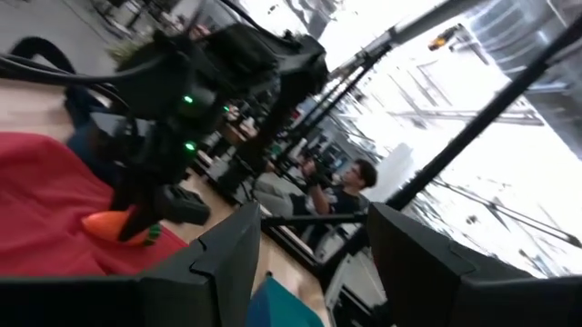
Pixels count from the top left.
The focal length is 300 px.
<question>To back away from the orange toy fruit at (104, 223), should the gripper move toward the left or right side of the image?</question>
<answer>right</answer>
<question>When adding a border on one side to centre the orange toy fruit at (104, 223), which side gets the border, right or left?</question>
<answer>left</answer>
